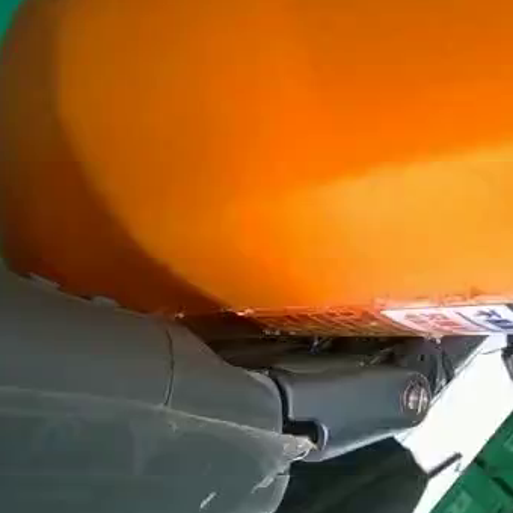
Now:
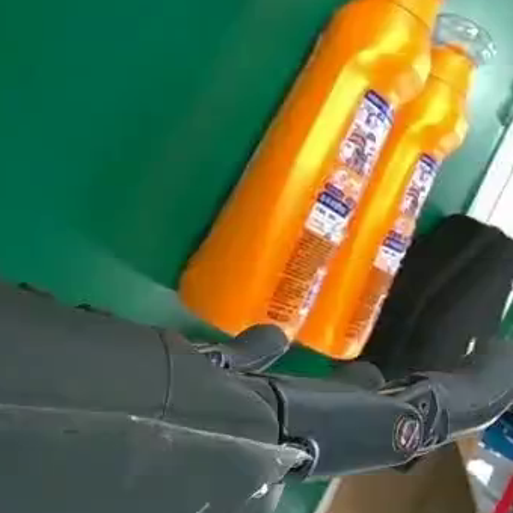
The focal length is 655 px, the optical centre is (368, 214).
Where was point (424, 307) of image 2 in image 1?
out of view
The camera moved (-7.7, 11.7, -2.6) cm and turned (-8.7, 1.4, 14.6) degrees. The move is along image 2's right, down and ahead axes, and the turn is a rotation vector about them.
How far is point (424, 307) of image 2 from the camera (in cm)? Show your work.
Same point in image 1: out of view, so can't triangulate
Estimated depth ~ 67.7 cm
